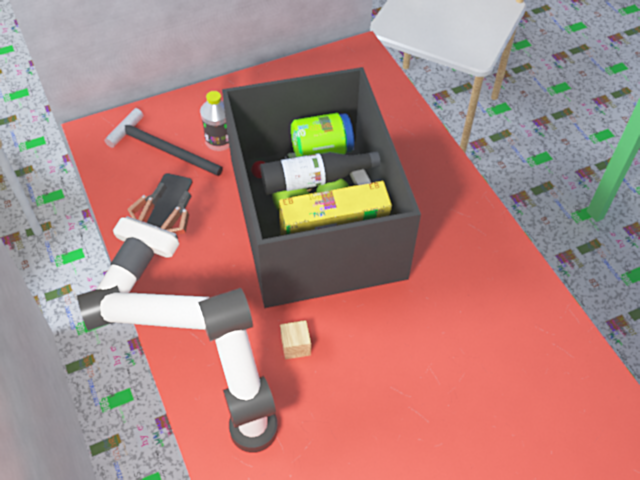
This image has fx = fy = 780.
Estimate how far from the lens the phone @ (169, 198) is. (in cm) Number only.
169
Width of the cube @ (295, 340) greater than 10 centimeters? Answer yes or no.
No.
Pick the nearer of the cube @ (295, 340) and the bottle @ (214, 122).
cube
